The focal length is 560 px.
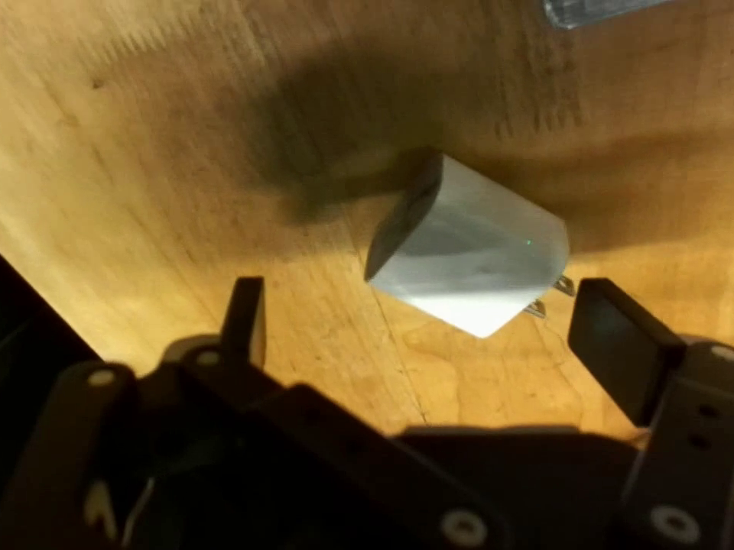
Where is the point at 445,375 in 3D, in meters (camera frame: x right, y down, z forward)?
(0.034, 0.044, 0.248)

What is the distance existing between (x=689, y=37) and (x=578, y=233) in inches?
2.46

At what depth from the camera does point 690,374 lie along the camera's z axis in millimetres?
114

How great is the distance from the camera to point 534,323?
0.217 metres

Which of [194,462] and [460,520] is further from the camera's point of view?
[194,462]

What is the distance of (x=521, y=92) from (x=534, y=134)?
0.045ft

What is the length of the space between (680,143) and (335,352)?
151mm

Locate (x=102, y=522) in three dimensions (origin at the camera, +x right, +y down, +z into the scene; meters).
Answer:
(-0.036, 0.034, 0.074)

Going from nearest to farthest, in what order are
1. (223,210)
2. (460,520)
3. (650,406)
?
1. (460,520)
2. (650,406)
3. (223,210)

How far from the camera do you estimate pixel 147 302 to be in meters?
0.242

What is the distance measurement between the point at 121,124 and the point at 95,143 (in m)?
0.015

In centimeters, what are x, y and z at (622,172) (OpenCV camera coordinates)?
(7.2, -2.9, 16.6)

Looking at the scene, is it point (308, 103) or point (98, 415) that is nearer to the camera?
point (98, 415)

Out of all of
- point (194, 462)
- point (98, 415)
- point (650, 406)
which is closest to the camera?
point (98, 415)

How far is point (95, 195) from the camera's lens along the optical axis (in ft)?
0.658

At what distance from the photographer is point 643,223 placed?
17.8 cm

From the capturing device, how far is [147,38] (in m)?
0.155

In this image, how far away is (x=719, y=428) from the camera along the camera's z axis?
0.300 ft

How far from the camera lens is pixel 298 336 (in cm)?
24.5

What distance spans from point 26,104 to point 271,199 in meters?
0.085

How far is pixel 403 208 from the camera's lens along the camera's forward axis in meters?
0.173

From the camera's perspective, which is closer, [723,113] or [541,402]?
[723,113]

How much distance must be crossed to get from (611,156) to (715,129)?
0.025 meters
